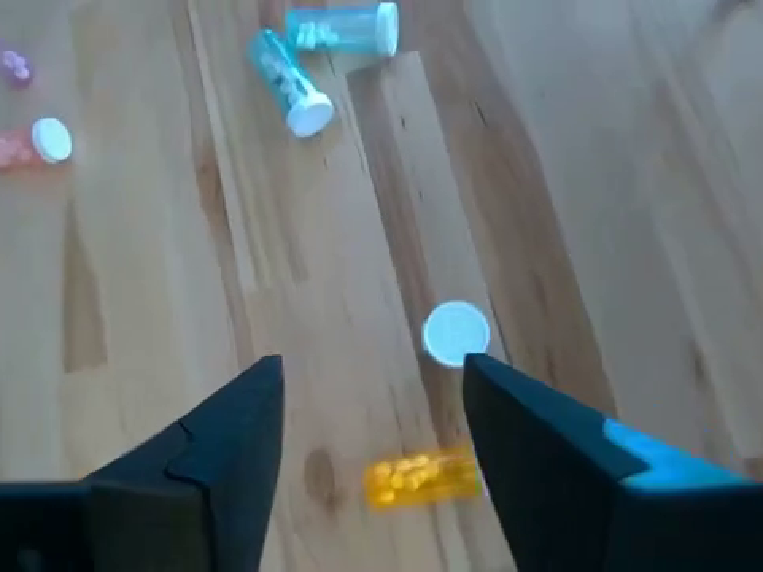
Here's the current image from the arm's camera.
If the white cap at pixel (x=455, y=331) is ranked as more distant from the camera than the pink bottle at pixel (x=34, y=145), is that ranking correct or wrong?
wrong
Would the white cap at pixel (x=455, y=331) take up less of the picture if it were relocated to the pink bottle at pixel (x=34, y=145)'s position?
yes
To centre the pink bottle at pixel (x=34, y=145) in the photo, should the camera be panned right or left?
left
Suppose the image is mirrored across its horizontal midline. Is the pink bottle at pixel (x=34, y=145) then left or right of centre?
left
Reading the photo row by row from the top, which of the pink bottle at pixel (x=34, y=145) or the white cap at pixel (x=455, y=331) would you reach first?
the pink bottle
